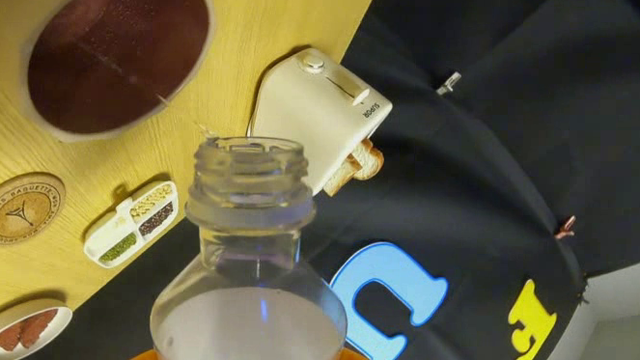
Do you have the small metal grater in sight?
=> no
Which of the round coaster or point (89, 170) is the shorter distance from the camera? Tell me briefly.
=> Closer: the round coaster
Point to the bottle.
=> (248, 306)
At which pixel can you see the white toaster, and how far away, in cm?
=> (320, 108), 38.7 centimeters
Locate a small white divided dish and estimate the distance from the camera (cm).
=> (131, 224), 33.9 centimeters
